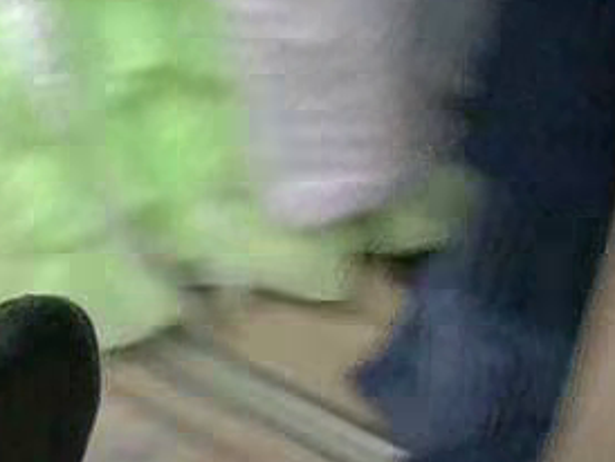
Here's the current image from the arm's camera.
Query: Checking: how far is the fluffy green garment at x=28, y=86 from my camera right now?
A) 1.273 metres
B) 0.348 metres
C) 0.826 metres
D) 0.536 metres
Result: D)
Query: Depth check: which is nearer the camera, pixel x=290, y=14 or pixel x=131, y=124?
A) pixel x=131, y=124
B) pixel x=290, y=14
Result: B)
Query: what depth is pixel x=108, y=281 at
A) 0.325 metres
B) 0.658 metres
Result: B)
